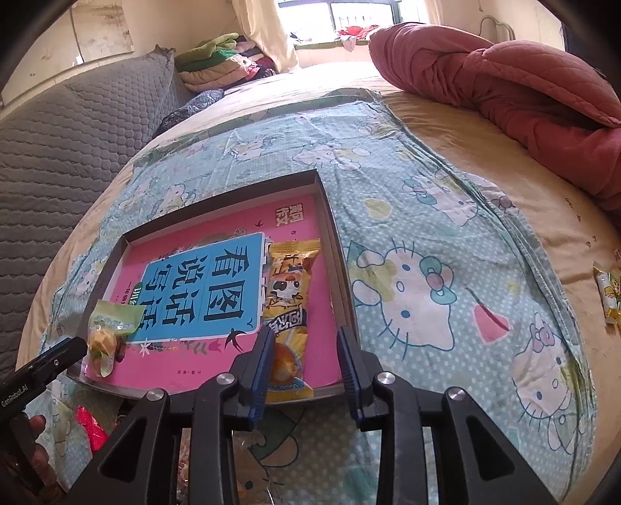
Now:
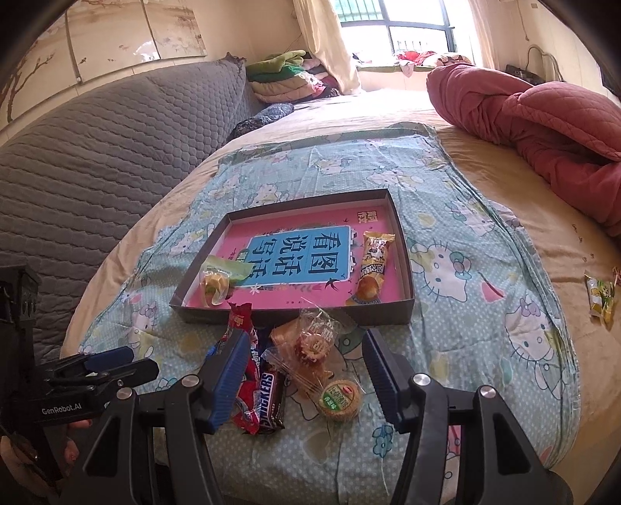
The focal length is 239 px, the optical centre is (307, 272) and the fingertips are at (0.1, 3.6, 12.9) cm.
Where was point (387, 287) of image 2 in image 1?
[317, 344]
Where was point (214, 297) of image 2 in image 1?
[102, 364]
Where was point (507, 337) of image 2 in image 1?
[515, 393]
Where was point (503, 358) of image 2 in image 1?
[509, 427]
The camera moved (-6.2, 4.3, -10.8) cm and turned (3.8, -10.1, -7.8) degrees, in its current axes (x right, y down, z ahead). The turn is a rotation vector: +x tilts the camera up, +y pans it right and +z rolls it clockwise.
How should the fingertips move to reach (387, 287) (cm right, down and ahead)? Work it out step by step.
In image 1: (317, 344)
Lens distortion: small
Corrected for the turn = (317, 344) rotated by (-3.8, 10.1, 7.8) degrees = (349, 367)
Shift in y = 367 - 287 = 80 px
Pixels from centre = 367 - 272 = 95 px
Depth = (focal length × move down - pixels from centre × move ahead) / shift = (239 × 4.3 - 95 × (-10.8)) / 80 = (1027.7 - (-1026)) / 80 = 2053.7 / 80 = 25.7 cm
Right of the camera ≈ 8.9 cm
Down from the camera ≈ 1.8 cm
Offset = (right, down, depth) - fingertips = (8.9, 1.8, 25.7) - (0.1, 3.6, 12.9) = (8.8, -1.8, 12.8) cm
Between the fingers? no
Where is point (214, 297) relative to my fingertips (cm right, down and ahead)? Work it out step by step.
In image 1: (102, 364)
Lens distortion: too large to triangulate
Depth by eye ≈ 29.0 cm
Right of the camera ≈ -12.1 cm
Down from the camera ≈ 3.3 cm
Offset = (right, down, depth) - fingertips = (-12.1, 3.3, 29.0) - (0.1, 3.6, 12.9) = (-12.2, -0.3, 16.1) cm
Between the fingers? no
